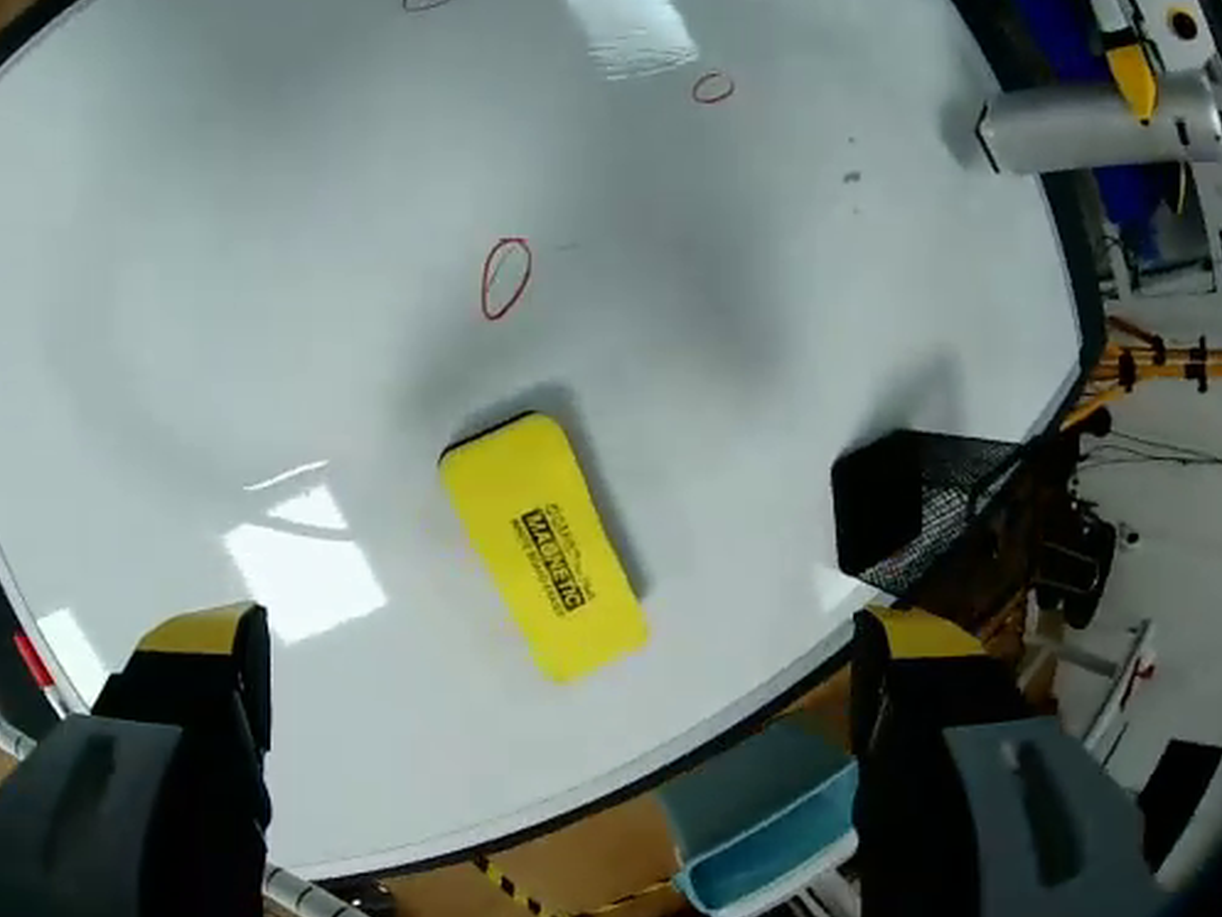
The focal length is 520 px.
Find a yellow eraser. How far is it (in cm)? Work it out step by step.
Location: (512, 480)
Edge pixels: (489, 574), (600, 522)
Apparent span = sqrt((600 - 489)^2 + (574 - 522)^2) = 123 px
Real span: about 4.7 cm
Distance = focal length * real span / apparent span = 520 * 4.7 / 123 = 19.9 cm
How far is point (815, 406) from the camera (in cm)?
24.8
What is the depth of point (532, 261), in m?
0.215
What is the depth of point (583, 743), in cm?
22.5
